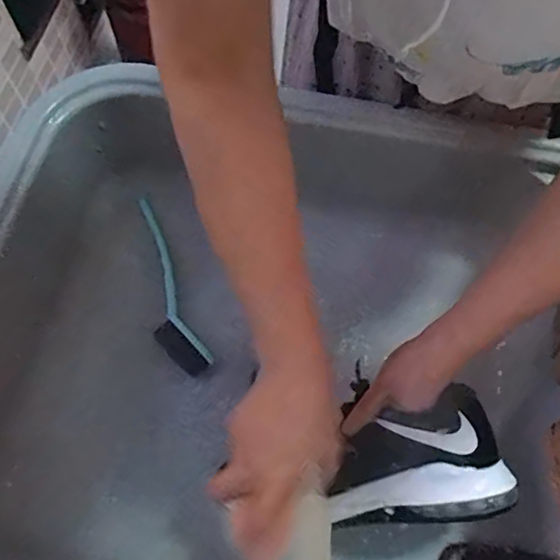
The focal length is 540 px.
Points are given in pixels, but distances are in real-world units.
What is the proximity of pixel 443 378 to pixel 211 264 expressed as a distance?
0.347 m

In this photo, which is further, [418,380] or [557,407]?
[557,407]

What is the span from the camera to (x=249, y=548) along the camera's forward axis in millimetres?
421

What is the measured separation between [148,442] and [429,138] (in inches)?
17.26

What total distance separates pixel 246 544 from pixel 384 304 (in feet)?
1.087

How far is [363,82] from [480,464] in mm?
372

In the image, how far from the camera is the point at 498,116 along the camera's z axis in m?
0.531

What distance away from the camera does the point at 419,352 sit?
0.456 metres

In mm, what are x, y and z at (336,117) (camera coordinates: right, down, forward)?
(58, -166, 555)

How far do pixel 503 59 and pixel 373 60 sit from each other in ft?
0.772

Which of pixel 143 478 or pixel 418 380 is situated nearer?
pixel 418 380

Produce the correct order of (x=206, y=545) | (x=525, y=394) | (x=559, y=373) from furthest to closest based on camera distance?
1. (x=525, y=394)
2. (x=206, y=545)
3. (x=559, y=373)

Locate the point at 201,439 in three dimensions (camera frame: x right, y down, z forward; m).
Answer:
(-0.086, 0.175, 0.591)

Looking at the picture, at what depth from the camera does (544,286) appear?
0.395 meters

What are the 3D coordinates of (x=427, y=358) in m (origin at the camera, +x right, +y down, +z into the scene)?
(0.123, 0.066, 0.451)

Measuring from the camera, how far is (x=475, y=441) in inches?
17.62

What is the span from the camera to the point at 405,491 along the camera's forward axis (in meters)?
0.449

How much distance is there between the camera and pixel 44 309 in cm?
55.6

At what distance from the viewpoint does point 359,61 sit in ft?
1.712

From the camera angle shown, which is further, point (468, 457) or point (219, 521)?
point (219, 521)

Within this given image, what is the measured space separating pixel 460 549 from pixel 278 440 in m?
0.250

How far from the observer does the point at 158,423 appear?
23.44 inches

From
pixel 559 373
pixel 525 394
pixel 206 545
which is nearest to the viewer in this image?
pixel 559 373
